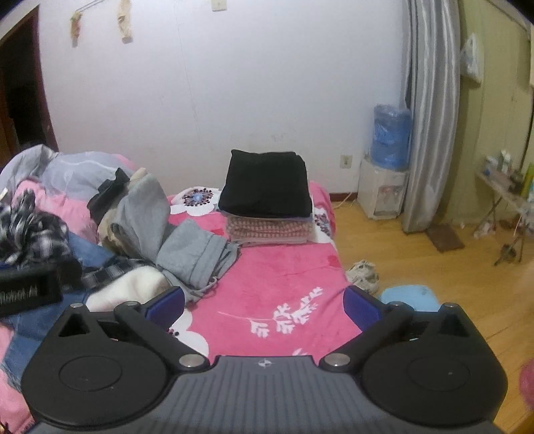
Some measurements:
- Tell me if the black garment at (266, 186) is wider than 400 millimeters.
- no
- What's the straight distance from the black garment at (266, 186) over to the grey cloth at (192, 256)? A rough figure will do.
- about 288 millimeters
